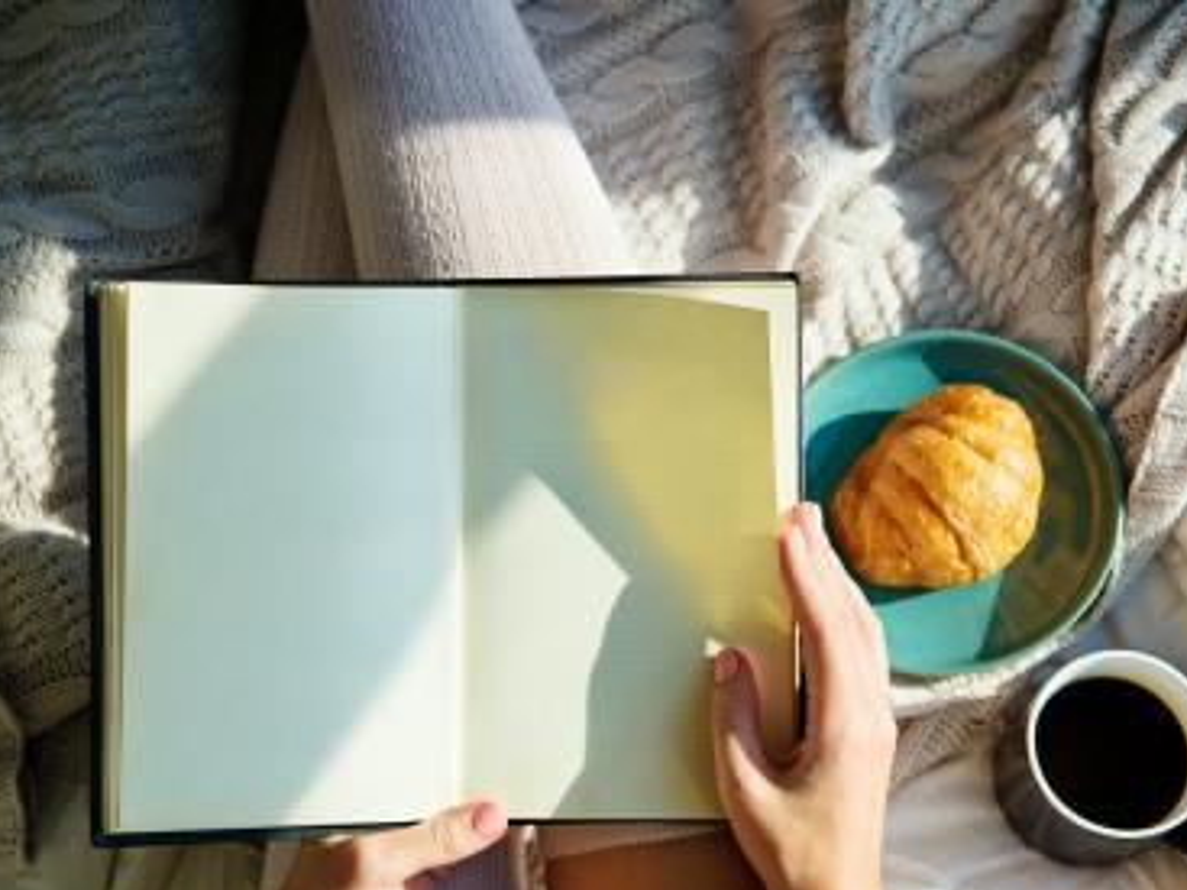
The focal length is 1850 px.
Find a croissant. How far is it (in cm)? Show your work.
Location: (942, 493)
Edge pixels: (855, 567), (1026, 415)
Size in pixels = sqrt((1026 - 855)^2 + (567 - 415)^2) = 229 px
Actual size ≈ 10.4 cm
Depth = focal length * actual size / size in pixels = 1850 * 10.4 / 229 = 84.0 cm
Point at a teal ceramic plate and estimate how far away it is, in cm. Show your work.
Location: (1059, 525)
Edge pixels: (900, 338), (1049, 635)
Size in pixels = sqrt((1049 - 900)^2 + (635 - 338)^2) = 332 px
Actual size ≈ 16.0 cm
Depth = focal length * actual size / size in pixels = 1850 * 16.0 / 332 = 89.2 cm
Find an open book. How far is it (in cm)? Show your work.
Location: (431, 545)
Edge pixels: (95, 603), (794, 480)
Size in pixels = sqrt((794 - 95)^2 + (603 - 480)^2) = 710 px
Actual size ≈ 28.0 cm
Depth = focal length * actual size / size in pixels = 1850 * 28.0 / 710 = 73.0 cm
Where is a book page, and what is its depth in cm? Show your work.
Location: (289, 558)
Edge pixels: (276, 823), (295, 292)
Size in pixels = sqrt((295 - 276)^2 + (823 - 292)^2) = 531 px
Actual size ≈ 20.7 cm
Depth = focal length * actual size / size in pixels = 1850 * 20.7 / 531 = 72.1 cm
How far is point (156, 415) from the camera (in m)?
0.717
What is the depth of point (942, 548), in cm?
84.0
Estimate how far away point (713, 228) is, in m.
0.947
